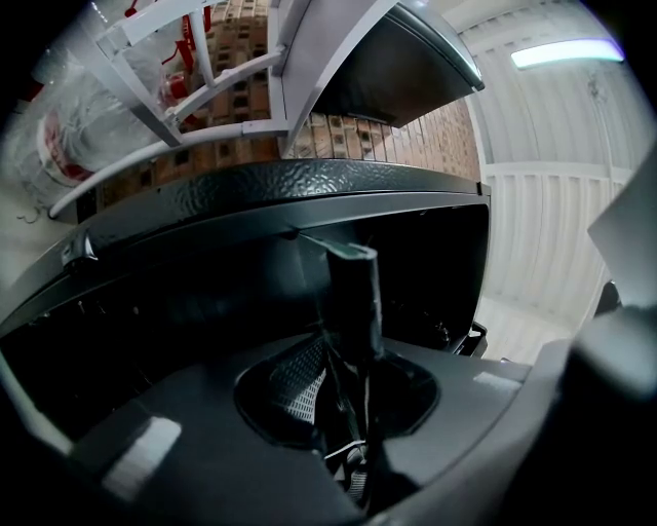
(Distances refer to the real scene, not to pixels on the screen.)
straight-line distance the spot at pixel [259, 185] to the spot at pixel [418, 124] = 96.1 cm
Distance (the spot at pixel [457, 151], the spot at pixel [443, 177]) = 119.8 cm
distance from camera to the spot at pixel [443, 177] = 12.2 cm
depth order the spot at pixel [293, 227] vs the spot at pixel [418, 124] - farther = the spot at pixel [418, 124]
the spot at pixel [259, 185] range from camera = 6.2 cm
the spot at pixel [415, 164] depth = 61.4 cm
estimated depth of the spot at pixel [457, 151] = 76.3 cm
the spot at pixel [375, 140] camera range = 50.7 cm
